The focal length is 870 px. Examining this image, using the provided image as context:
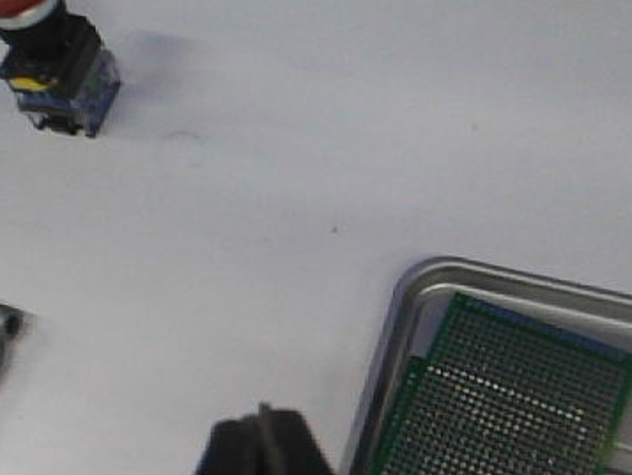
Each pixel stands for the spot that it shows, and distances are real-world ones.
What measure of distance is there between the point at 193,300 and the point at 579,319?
5.24 inches

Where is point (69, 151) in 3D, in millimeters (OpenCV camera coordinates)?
(-104, -36, 363)

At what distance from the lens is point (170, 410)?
29.6 centimetres

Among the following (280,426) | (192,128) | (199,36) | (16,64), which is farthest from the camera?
(199,36)

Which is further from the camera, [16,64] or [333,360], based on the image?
[16,64]

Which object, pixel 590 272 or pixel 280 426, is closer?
pixel 280 426

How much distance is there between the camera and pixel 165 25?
39.7 centimetres

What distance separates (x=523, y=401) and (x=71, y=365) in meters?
0.15

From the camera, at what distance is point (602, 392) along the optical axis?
0.28m

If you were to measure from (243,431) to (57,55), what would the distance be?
0.27 meters

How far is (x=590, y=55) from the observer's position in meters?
0.36

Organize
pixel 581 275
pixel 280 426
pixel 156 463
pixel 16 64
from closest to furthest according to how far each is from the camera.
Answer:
pixel 280 426, pixel 156 463, pixel 581 275, pixel 16 64

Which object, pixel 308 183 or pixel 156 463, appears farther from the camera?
pixel 308 183

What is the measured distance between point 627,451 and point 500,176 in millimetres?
109

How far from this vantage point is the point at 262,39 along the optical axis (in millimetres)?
385

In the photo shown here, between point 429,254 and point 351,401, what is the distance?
62mm

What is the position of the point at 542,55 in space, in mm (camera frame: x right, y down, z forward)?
(90, -73, 361)

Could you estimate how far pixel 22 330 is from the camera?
0.32m

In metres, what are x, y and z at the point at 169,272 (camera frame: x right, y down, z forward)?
(-0.056, 0.013, 0.326)

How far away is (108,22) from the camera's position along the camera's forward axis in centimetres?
40.3

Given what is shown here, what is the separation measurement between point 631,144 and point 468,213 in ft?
0.21

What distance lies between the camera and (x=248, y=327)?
12.19 inches

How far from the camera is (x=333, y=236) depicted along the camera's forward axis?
0.33 metres
